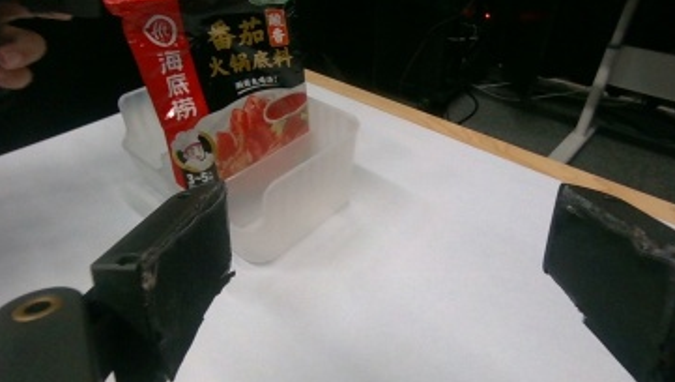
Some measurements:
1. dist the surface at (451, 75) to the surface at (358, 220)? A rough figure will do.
1577 millimetres
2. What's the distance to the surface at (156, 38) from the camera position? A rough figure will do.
323 millimetres
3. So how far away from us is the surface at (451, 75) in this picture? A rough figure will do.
1798 millimetres
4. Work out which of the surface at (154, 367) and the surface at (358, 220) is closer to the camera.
the surface at (154, 367)
